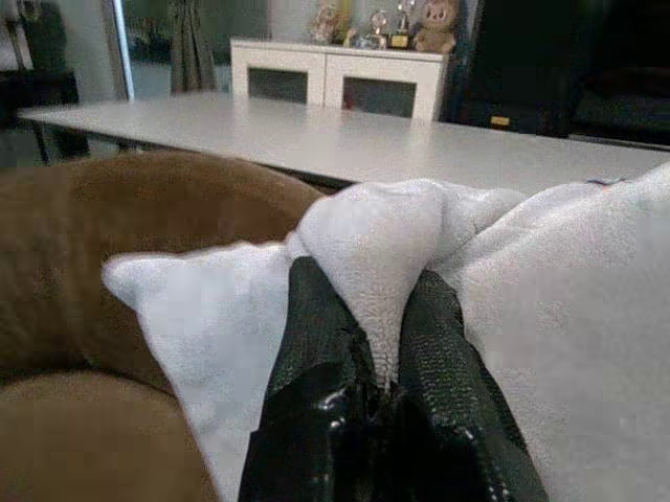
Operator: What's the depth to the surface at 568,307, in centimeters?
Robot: around 7.8 cm
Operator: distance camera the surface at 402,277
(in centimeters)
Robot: around 7.1 cm
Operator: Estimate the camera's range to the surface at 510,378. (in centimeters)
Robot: around 7.6 cm
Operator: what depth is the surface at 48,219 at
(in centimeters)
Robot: around 67.4 cm
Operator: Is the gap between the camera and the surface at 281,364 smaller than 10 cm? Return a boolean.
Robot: true
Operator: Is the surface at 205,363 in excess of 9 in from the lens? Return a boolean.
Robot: false
